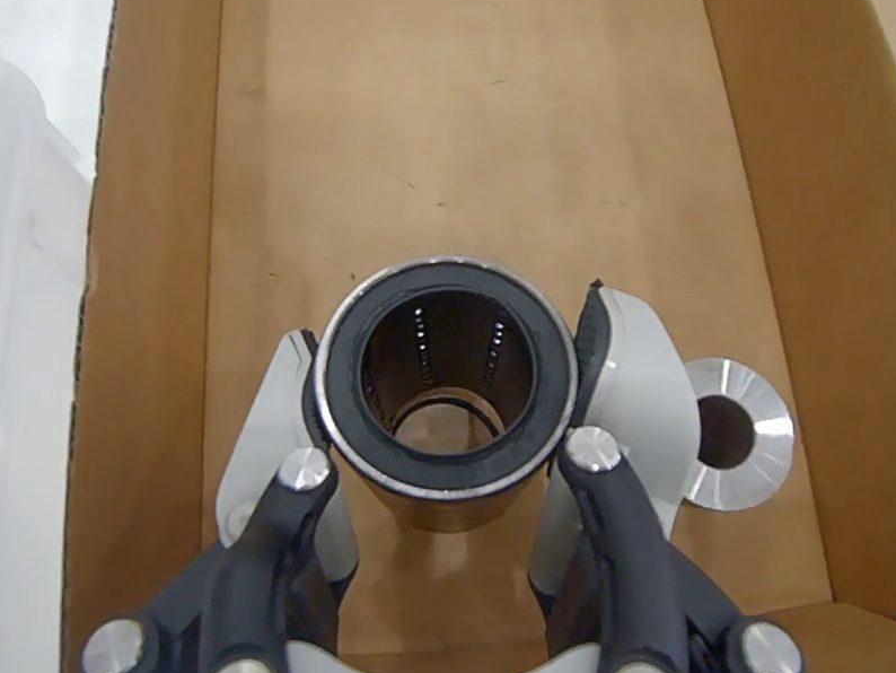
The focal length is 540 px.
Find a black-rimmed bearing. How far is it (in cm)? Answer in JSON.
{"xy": [447, 469], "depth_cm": 10.0}
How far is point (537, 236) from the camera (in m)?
0.198
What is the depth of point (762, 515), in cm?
17.8
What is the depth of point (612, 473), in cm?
8.5
